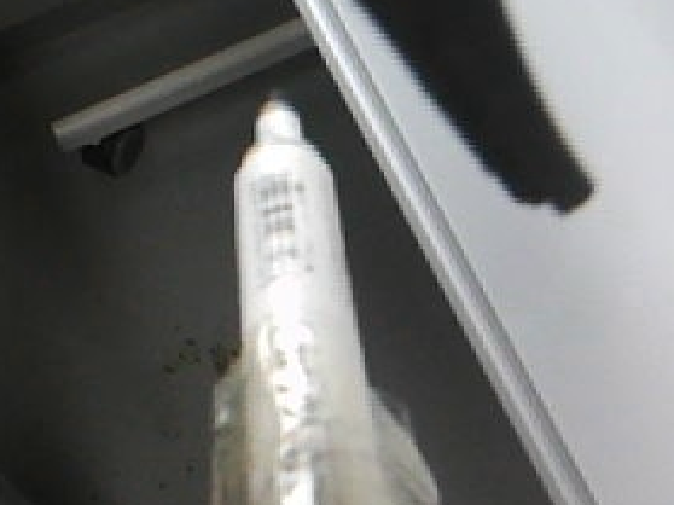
**Guess how far the marker located at x=295, y=339 is from the lens. Reply in plain English.**
5.5 in, roughly.

**Tell me if the spot at pixel x=93, y=455 is farther away than the spot at pixel x=469, y=122. Return a boolean.**
True

**What's the depth to the spot at pixel x=312, y=281? Reply in plain English.**
Somewhere near 5.9 in.

**what is distance between the marker located at x=295, y=339 and the spot at pixel x=624, y=462
Reply in plain English.**
Around 10.1 in.

**Along the optical axis, what's the offset from the spot at pixel x=634, y=479 to the spot at pixel x=10, y=228? Reply in plain English.**
Roughly 32.3 in farther from the camera.

**In the actual world, the spot at pixel x=469, y=122 is how far from the spot at pixel x=88, y=122? Reply in plain English.**
That's roughly 41.6 in.

**Camera-to-spot at pixel x=624, y=462 range? Reply in plain English.**
About 14.6 in from the camera.

